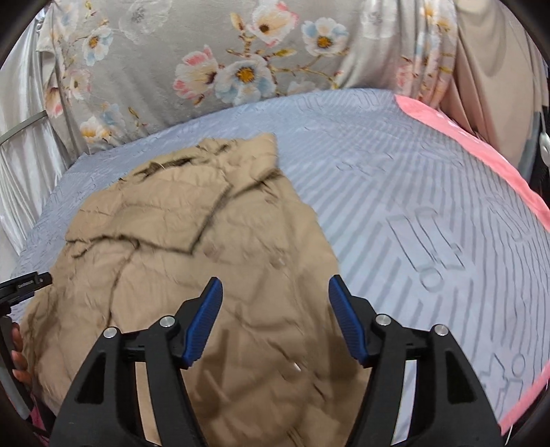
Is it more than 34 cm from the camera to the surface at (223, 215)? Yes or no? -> no
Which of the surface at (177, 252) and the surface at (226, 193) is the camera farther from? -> The surface at (226, 193).
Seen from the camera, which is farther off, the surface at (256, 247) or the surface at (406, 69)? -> Looks like the surface at (406, 69).
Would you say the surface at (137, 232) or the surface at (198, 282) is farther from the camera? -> The surface at (137, 232) is further away.
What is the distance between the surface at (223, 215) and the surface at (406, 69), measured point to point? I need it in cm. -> About 84.9 cm.
